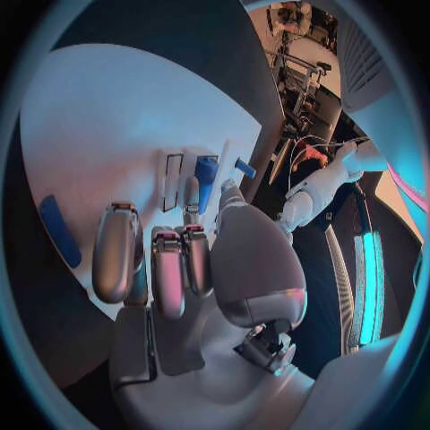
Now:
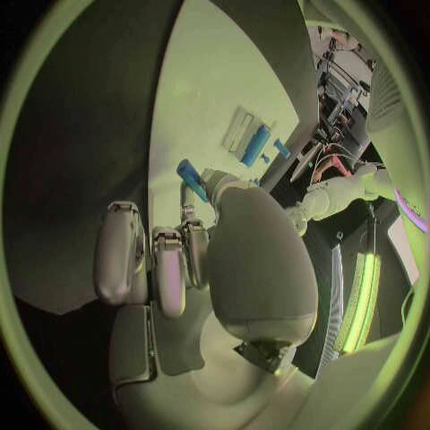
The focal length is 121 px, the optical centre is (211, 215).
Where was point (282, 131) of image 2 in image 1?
[241, 148]
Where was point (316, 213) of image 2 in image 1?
[301, 219]
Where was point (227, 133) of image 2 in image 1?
[155, 191]
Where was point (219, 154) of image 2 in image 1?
[156, 218]
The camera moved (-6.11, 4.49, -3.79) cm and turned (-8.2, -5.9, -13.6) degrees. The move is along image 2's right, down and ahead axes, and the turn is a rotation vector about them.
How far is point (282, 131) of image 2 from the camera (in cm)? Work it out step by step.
Same point in image 1: (241, 148)
Lens distortion: too large to triangulate
Depth by eye ≈ 24.7 cm
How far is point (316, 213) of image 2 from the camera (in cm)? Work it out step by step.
Same point in image 1: (301, 219)
Lens distortion: too large to triangulate
Depth by eye ≈ 33.2 cm
